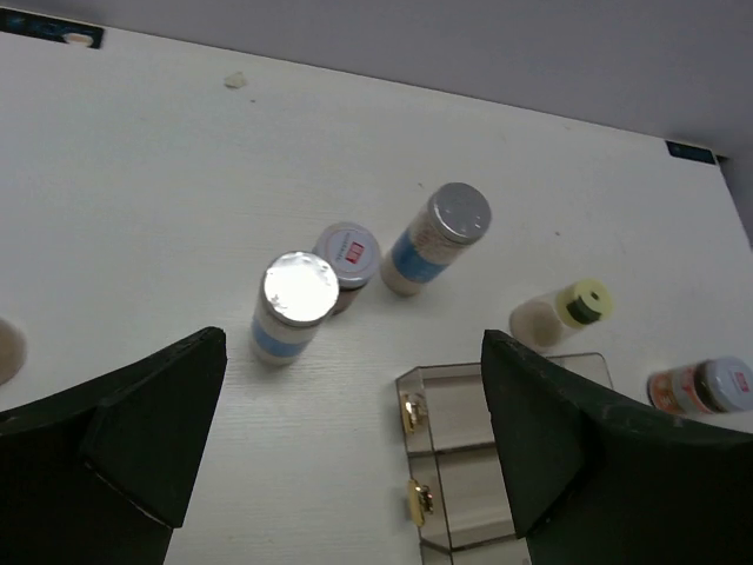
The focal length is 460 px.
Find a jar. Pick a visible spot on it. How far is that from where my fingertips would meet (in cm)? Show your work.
Where the fingertips would meet: pixel (350, 339), depth ~ 14.9 cm
Jar: pixel (453, 220), depth ~ 40.6 cm
Ahead = object depth - fingertip depth = 40.6 - 14.9 = 25.7 cm
Right of the fingertips ~ 8.1 cm
Down from the fingertips ~ -7.5 cm
Distance = sqrt(ahead**2 + right**2 + down**2) = sqrt(25.7**2 + 8.1**2 + (-7.5)**2) = 28.0 cm
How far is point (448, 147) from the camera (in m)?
0.639
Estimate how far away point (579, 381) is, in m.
0.097
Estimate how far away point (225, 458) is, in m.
0.421
